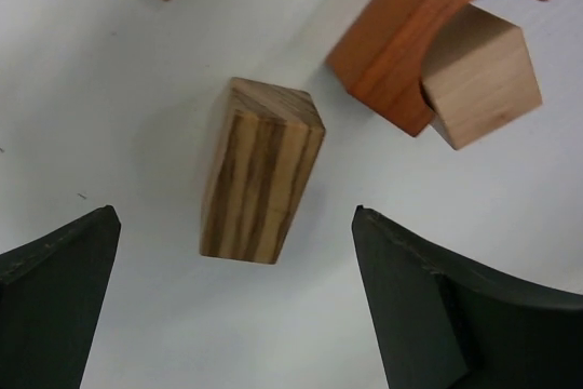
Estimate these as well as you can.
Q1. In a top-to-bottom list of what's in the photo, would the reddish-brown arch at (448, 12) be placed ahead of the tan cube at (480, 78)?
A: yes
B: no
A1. A

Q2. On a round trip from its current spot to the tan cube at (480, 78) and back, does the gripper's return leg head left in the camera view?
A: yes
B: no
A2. A

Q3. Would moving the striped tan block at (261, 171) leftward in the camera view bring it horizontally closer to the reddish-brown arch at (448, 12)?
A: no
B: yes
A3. A

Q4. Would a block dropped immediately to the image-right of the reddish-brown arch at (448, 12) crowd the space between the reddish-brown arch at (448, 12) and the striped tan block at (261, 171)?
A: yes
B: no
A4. B

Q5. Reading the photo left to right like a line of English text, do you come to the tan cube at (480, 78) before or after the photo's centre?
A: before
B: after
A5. B

